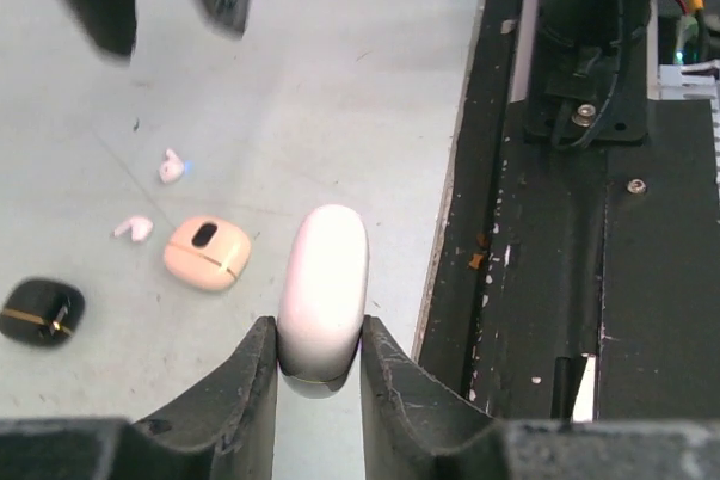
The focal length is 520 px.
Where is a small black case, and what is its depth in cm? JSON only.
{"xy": [42, 312], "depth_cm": 32.0}
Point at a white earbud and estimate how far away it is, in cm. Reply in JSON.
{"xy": [140, 223], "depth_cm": 35.0}
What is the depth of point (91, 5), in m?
0.17
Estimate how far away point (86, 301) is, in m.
0.34
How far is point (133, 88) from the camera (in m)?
0.44
